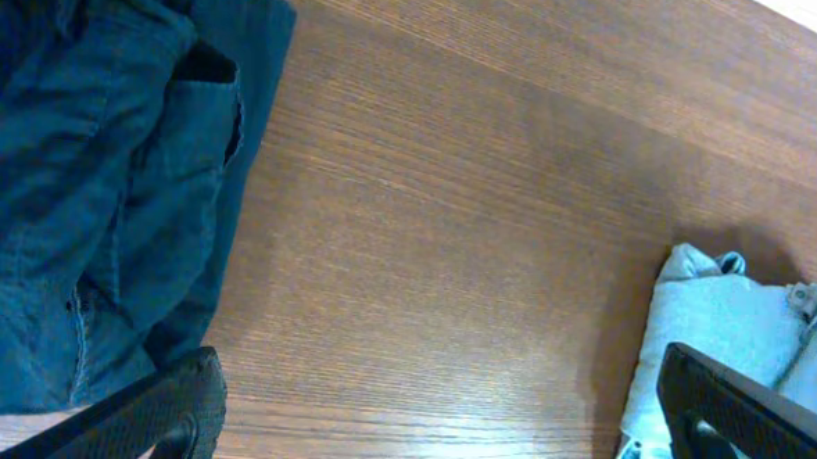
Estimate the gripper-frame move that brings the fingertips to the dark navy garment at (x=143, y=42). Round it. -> 12 cm to the left, 5 cm up, 12 cm forward.
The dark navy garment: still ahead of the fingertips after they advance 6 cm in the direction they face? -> Yes.
